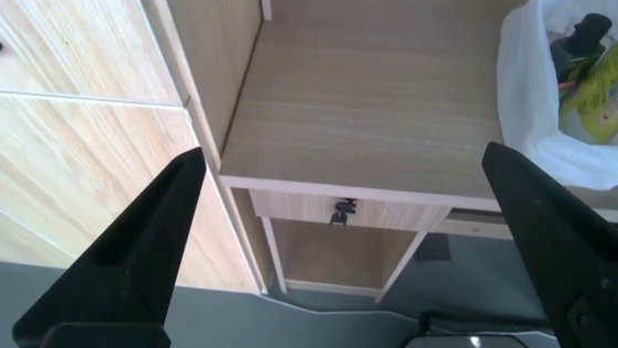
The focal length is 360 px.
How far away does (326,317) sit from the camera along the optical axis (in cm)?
101.0

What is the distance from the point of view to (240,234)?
2.129ft

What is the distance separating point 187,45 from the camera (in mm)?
332

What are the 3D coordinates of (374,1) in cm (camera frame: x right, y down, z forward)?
(11.9, -31.2, 65.3)

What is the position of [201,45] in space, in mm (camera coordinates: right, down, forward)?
(-110, -131, 368)

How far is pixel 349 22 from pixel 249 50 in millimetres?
185

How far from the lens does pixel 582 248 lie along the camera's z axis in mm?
83

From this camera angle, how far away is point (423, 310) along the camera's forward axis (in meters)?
1.023

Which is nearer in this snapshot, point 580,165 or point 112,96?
point 112,96

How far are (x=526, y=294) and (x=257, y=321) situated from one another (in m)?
0.776

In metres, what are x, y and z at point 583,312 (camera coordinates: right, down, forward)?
(0.063, 0.032, 0.083)

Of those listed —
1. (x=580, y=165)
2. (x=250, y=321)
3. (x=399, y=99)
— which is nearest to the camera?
(x=580, y=165)

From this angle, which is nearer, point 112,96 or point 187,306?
point 112,96

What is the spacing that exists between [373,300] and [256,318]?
33.3cm

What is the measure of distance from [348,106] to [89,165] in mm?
361

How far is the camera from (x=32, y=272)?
1118 mm

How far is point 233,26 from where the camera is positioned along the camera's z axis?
1.543 ft

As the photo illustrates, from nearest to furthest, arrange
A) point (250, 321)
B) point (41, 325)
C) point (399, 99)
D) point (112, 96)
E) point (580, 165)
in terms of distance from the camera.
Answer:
point (41, 325) < point (112, 96) < point (580, 165) < point (399, 99) < point (250, 321)

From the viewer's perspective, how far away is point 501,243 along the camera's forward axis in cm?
113.1

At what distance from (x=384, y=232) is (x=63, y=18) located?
2.615 ft

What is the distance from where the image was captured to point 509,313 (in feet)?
3.340

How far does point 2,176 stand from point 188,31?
17.58 inches

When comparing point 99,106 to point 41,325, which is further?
point 99,106
